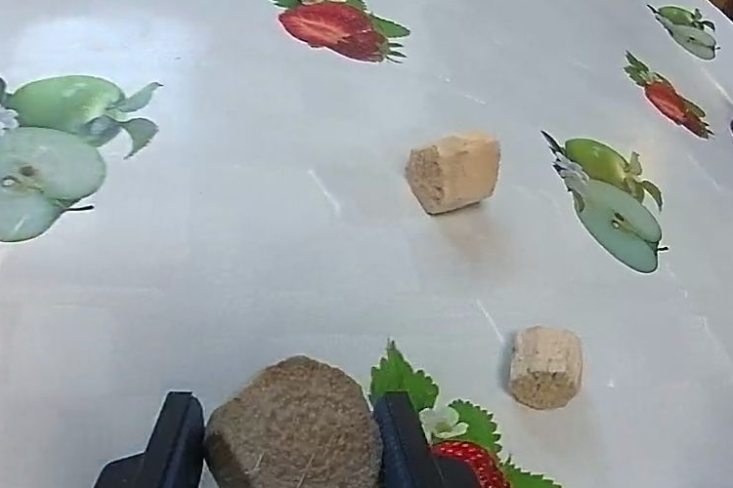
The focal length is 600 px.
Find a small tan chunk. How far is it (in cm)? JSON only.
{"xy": [453, 172], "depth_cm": 21.8}
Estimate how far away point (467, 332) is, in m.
0.204
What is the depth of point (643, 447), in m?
0.188
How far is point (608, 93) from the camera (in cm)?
34.7
